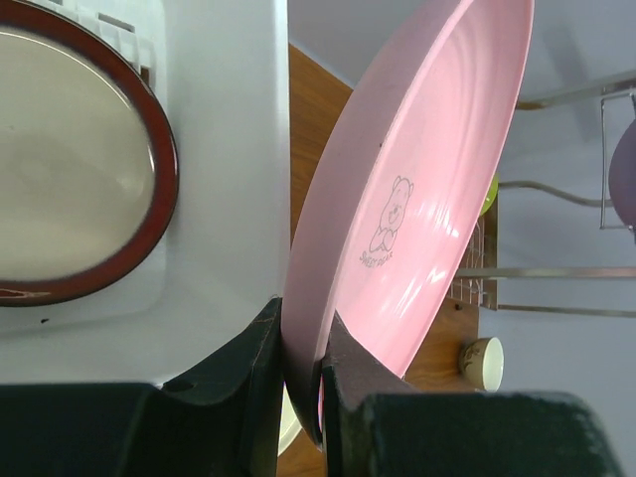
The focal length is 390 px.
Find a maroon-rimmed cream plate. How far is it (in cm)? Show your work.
Location: (89, 174)
Edges: (88, 32), (88, 293)
Apparent span = 293 − 32 = 261 px
Physical span ≈ 19.1 cm
Distance from the camera = focal length × physical span ÷ apparent span = 390 × 19.1 ÷ 261 = 28.5 cm
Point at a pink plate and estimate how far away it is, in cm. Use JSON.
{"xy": [404, 173], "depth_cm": 17.6}
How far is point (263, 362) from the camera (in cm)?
8.7
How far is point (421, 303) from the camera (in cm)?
23.9
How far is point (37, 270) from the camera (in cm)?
26.5
